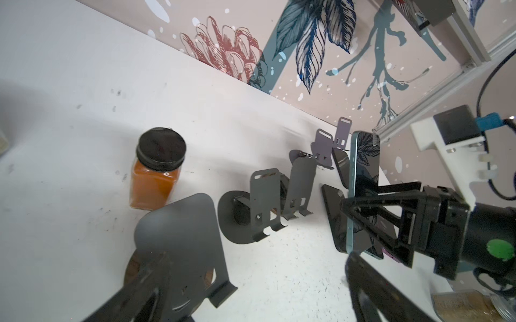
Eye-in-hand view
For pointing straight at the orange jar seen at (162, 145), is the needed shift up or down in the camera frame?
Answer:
Up
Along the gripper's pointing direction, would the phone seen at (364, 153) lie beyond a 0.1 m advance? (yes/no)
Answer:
Yes
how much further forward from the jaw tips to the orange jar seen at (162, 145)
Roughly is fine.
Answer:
0.10 m
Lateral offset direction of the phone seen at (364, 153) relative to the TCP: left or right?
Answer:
Right
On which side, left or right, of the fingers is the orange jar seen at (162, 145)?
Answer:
Left
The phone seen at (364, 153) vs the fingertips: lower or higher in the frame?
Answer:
Higher
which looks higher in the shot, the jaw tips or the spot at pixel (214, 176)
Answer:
The spot at pixel (214, 176)
